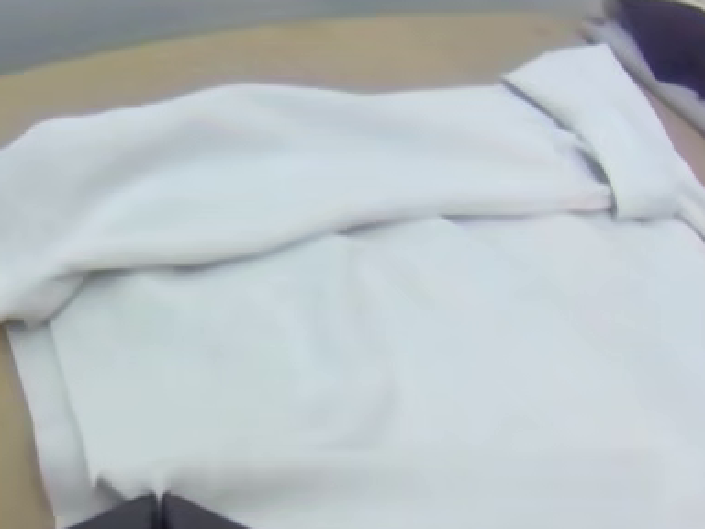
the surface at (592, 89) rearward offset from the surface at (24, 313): 230 millimetres
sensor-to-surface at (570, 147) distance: 443 millimetres
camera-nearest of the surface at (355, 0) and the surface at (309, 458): the surface at (309, 458)
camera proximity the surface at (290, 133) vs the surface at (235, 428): the surface at (235, 428)
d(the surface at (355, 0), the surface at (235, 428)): 600 millimetres
